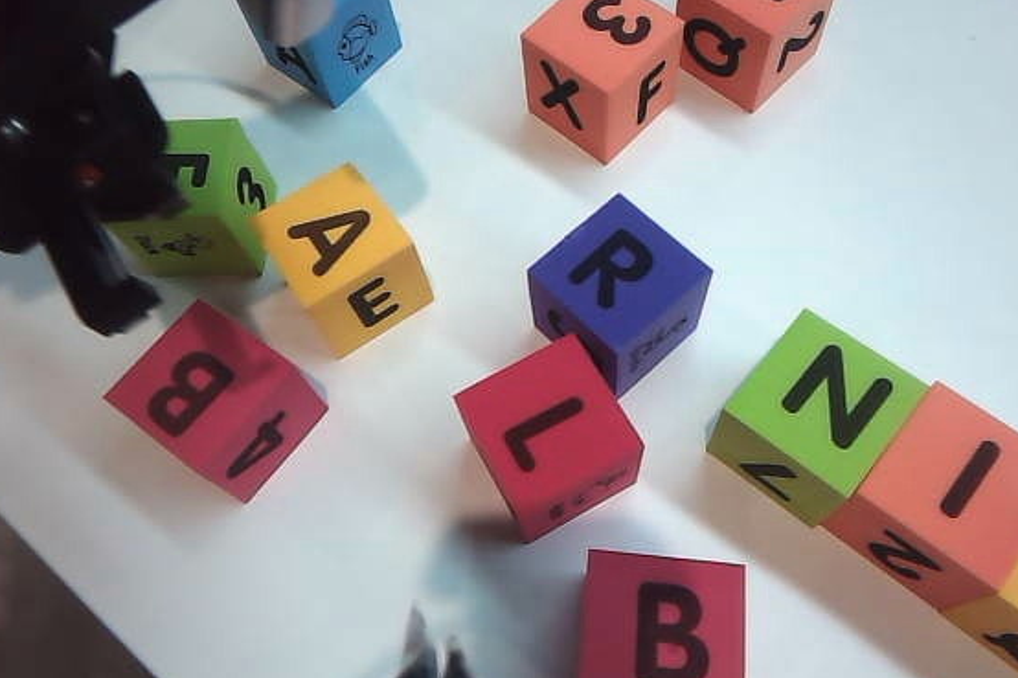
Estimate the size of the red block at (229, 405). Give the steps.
Real size ~ 6.6 cm
Edges: (155, 345), (287, 453)
Size in the image = sqrt((287 - 155)**2 + (453 - 345)**2) = 171 px
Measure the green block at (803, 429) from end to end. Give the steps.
Real size ~ 6.6 cm
Edges: (761, 488), (865, 345)
Size in the image = sqrt((865 - 761)**2 + (488 - 345)**2) = 177 px
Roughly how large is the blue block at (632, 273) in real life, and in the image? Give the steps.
Real size ~ 5.2 cm
Edges: (580, 337), (666, 234)
Size in the image = sqrt((666 - 580)**2 + (337 - 234)**2) = 134 px
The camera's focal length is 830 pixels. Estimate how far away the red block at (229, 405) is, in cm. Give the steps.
Distance from the camera = focal length * real size / size in the image = 830 * 6.6 / 171 = 32.0 cm
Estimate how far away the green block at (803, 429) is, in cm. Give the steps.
Distance from the camera = focal length * real size / size in the image = 830 * 6.6 / 177 = 30.9 cm
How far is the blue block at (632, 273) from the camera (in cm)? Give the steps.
Distance from the camera = focal length * real size / size in the image = 830 * 5.2 / 134 = 32.2 cm
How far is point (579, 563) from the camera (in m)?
0.324
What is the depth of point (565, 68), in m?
0.360
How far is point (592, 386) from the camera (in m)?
0.299
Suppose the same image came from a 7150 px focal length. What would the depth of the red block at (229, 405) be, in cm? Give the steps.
Distance from the camera = focal length * real size / size in the image = 7150 * 6.6 / 171 = 276.0 cm
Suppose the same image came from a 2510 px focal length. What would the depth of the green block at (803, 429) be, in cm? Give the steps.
Distance from the camera = focal length * real size / size in the image = 2510 * 6.6 / 177 = 93.6 cm
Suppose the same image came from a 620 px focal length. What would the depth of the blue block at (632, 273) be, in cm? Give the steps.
Distance from the camera = focal length * real size / size in the image = 620 * 5.2 / 134 = 24.1 cm
